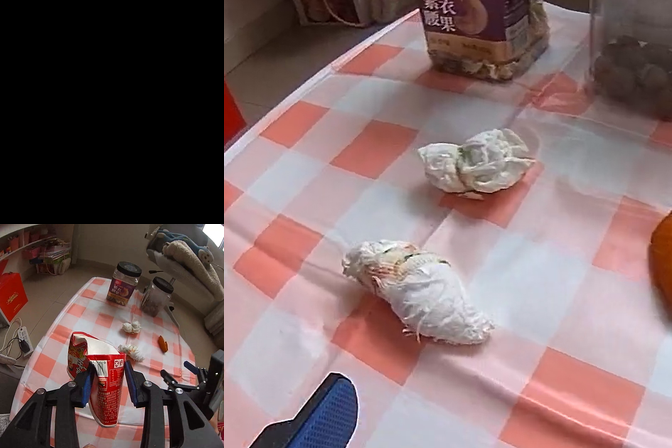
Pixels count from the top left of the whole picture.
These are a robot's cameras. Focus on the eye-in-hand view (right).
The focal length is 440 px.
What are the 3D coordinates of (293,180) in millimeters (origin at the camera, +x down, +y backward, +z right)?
(-37, -346, -129)

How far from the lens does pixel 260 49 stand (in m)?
1.300

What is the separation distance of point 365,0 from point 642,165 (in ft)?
3.666

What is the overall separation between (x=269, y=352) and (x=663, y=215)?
0.260 metres

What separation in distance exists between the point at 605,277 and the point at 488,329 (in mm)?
73

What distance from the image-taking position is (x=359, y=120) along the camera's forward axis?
14.93 inches

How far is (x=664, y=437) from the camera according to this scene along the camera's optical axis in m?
0.171

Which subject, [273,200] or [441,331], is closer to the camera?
[441,331]

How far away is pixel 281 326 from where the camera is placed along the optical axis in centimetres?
25.8

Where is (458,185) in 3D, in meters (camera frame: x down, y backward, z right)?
(-0.024, -0.282, 0.006)

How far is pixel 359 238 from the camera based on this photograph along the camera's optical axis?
289 millimetres

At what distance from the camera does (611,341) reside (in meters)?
0.209

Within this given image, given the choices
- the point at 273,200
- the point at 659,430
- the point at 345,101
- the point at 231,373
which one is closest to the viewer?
the point at 659,430

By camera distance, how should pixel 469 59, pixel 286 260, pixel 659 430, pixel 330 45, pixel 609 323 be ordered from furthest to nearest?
pixel 330 45, pixel 469 59, pixel 286 260, pixel 609 323, pixel 659 430

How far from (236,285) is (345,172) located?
120mm

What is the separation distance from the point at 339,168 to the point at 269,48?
3.898 ft

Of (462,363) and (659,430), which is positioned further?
(462,363)

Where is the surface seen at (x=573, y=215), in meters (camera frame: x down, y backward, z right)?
(-0.006, -0.265, 0.078)

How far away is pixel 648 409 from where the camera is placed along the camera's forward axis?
182 mm

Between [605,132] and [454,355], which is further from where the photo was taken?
[605,132]

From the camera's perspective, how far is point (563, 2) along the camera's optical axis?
1.092 meters

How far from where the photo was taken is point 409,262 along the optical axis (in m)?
0.230

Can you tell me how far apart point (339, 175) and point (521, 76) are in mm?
180
